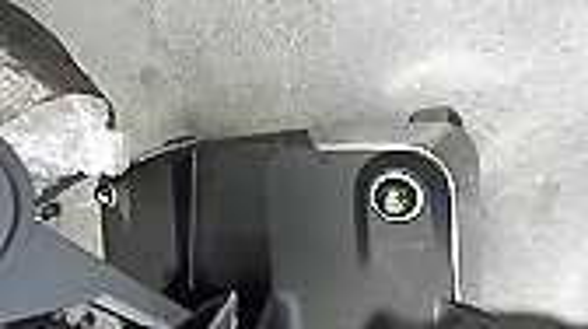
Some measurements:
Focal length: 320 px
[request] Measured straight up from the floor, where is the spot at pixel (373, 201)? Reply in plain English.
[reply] Its height is 0.28 meters.
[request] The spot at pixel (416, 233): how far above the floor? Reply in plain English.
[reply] Its height is 0.28 meters.
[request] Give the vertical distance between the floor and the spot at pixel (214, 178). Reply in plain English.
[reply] It's 0.22 meters up.
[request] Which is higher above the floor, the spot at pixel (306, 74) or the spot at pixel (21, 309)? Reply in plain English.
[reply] It's the spot at pixel (21, 309).
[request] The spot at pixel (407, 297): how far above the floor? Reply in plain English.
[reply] Its height is 0.28 meters.
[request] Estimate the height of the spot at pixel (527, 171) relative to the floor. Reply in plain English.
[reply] It's 0.00 meters up.
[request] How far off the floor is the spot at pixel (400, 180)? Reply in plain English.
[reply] It's 0.28 meters up.
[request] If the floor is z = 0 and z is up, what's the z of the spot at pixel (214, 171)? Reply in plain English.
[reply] Its height is 0.22 meters.
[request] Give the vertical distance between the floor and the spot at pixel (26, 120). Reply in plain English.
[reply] It's 0.45 meters up.
